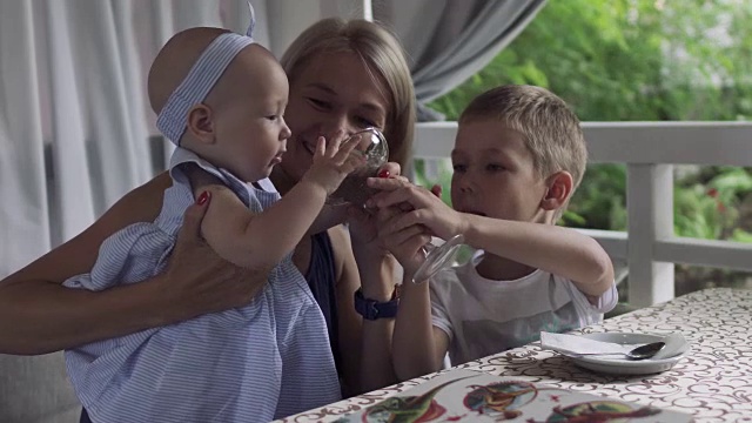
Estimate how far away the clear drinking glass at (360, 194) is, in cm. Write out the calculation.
Edge pixels: (355, 132), (459, 266)
Physical size across the view ~ 22.3 cm
Size in the image = sqrt((459 - 355)**2 + (266 - 132)**2) = 170 px
Focal length ~ 980 px
Depth = focal length * physical size / size in the image = 980 * 22.3 / 170 = 128.6 cm
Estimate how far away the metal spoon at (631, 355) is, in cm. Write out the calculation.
Edge pixels: (580, 356), (665, 343)
Physical size across the view ~ 10.7 cm
Size in the image = sqrt((665 - 580)**2 + (356 - 343)**2) = 86 px
Depth = focal length * physical size / size in the image = 980 * 10.7 / 86 = 121.9 cm
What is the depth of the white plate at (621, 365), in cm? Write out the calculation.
Edge pixels: (567, 355), (682, 358)
Physical size across the view ~ 13.6 cm
Size in the image = sqrt((682 - 567)**2 + (358 - 355)**2) = 115 px
Depth = focal length * physical size / size in the image = 980 * 13.6 / 115 = 115.9 cm
